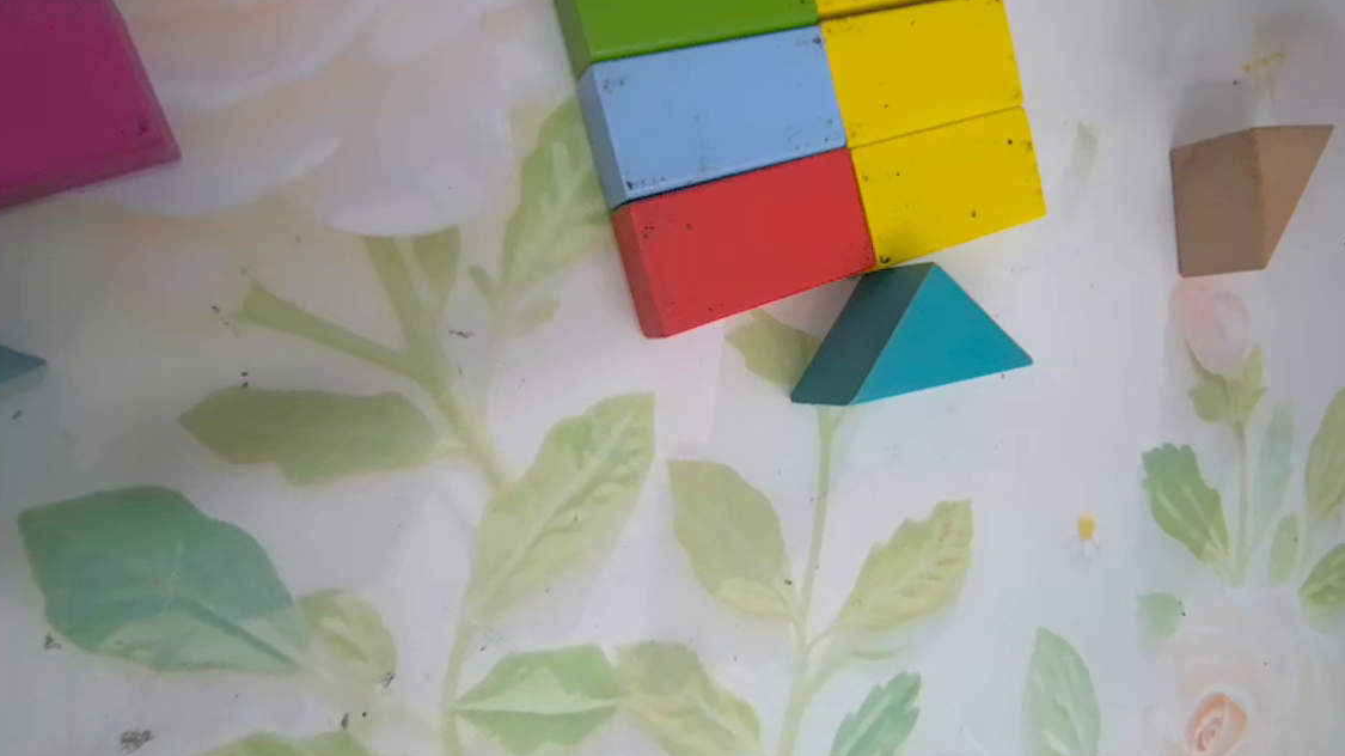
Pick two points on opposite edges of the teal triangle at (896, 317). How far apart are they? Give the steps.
Actual size: about 3.3 cm
Opposite edges: (886, 269), (914, 392)
Apparent size = sqrt((914 - 886)^2 + (392 - 269)^2) = 126 px
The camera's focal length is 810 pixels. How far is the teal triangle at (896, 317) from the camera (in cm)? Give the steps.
Depth = focal length * actual size / apparent size = 810 * 3.3 / 126 = 21.2 cm
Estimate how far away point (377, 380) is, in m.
0.173
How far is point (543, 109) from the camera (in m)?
0.187
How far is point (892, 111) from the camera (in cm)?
21.0
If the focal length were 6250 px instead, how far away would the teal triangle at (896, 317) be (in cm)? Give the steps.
Depth = focal length * actual size / apparent size = 6250 * 3.3 / 126 = 163.7 cm
